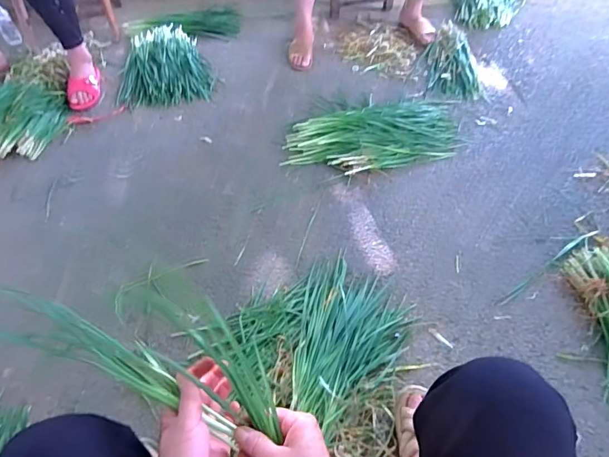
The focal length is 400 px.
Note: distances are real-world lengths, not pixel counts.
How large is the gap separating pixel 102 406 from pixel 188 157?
712 mm

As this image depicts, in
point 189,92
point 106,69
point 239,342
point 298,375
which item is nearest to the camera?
point 298,375

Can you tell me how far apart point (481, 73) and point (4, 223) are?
161.9cm

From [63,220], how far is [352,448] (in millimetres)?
922

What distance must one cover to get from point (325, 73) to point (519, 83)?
0.712 metres

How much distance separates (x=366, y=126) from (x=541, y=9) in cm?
128.1

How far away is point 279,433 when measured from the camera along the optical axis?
0.386 m

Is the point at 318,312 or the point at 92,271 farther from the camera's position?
the point at 92,271

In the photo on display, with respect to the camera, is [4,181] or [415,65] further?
[415,65]

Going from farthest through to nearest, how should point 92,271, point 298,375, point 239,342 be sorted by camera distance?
1. point 92,271
2. point 239,342
3. point 298,375

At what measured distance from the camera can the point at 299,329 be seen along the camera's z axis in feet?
2.826

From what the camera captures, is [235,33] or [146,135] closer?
[146,135]

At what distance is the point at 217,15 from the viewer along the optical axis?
5.633ft

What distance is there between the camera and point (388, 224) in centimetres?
107.1

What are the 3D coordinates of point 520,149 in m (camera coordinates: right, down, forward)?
(0.667, -0.245, 1.247)

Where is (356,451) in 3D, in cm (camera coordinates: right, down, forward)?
(9.5, 40.6, 73.5)

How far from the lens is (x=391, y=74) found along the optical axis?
4.899ft

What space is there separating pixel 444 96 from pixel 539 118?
0.317m

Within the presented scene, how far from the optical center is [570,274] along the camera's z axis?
959 millimetres

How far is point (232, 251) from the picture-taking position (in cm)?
102.5

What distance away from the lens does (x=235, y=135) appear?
1.306 m

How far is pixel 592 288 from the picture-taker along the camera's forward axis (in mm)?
920

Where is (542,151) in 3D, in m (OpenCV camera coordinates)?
(0.733, -0.237, 1.242)
